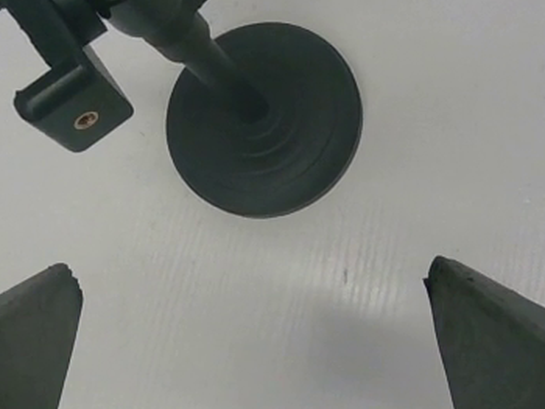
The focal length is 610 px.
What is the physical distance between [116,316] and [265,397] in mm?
99

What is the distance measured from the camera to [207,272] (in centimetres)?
34.2

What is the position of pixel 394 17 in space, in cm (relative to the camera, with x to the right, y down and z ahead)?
(6.8, -10.4, 33.9)

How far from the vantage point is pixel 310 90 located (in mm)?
329

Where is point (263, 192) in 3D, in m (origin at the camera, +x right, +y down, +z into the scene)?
(-0.005, -0.007, 0.330)

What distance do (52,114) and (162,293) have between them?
0.198 m

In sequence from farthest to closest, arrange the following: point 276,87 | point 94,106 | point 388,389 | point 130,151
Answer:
point 130,151, point 276,87, point 388,389, point 94,106

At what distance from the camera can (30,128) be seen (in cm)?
38.6

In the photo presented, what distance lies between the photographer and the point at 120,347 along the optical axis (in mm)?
347

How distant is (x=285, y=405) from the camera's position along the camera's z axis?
0.320m

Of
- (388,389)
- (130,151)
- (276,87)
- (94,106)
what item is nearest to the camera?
(94,106)

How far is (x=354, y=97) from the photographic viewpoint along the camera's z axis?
1.075 feet

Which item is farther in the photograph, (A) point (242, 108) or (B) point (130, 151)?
(B) point (130, 151)

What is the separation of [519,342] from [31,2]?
0.148 meters

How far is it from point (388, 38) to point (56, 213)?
22.3 cm

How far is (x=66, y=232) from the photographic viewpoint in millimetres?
368

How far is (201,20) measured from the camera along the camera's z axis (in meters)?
0.223

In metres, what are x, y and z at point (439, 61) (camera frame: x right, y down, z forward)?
(0.090, -0.077, 0.330)

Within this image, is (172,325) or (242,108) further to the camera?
(172,325)

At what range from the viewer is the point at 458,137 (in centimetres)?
32.1

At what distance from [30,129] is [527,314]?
1.148ft

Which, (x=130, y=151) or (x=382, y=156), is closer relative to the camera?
(x=382, y=156)
